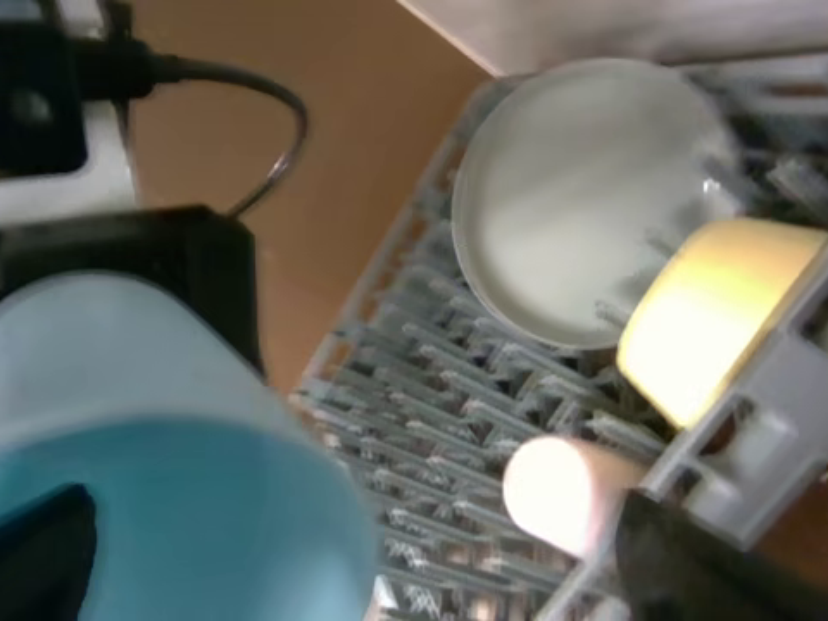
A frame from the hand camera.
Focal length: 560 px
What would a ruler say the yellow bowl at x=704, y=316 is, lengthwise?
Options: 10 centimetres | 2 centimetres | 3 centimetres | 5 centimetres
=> 10 centimetres
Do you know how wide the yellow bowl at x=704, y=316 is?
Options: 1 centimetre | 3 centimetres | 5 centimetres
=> 5 centimetres
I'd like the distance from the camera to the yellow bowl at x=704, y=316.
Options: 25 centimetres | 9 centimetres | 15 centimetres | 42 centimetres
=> 25 centimetres
